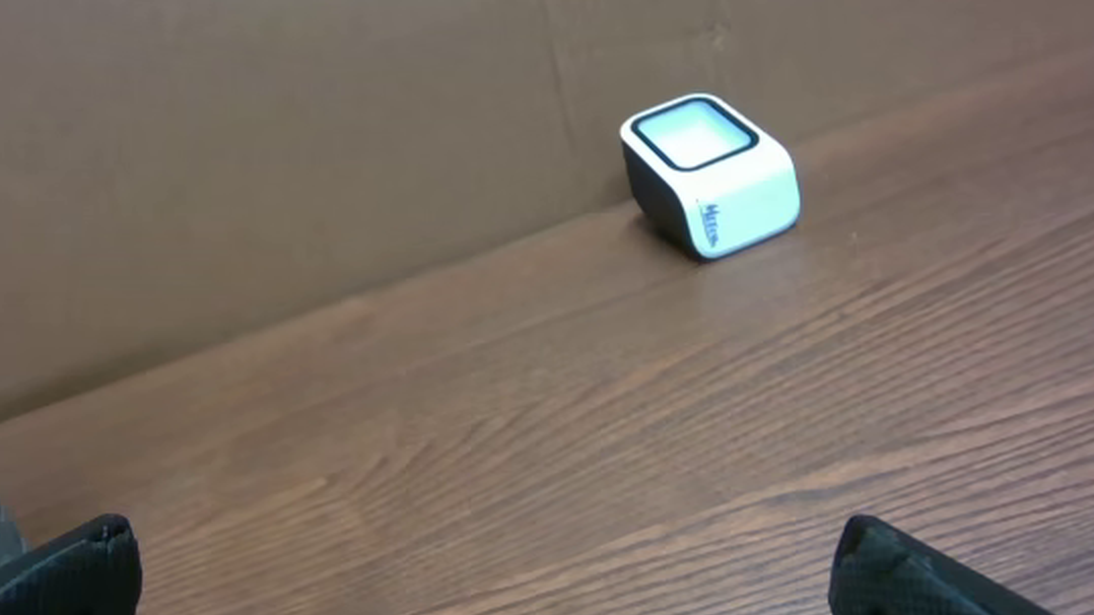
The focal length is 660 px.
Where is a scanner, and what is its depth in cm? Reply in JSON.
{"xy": [709, 173], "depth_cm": 47.3}
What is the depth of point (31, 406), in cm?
66.6
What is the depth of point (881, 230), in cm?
45.7
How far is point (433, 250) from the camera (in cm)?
64.3
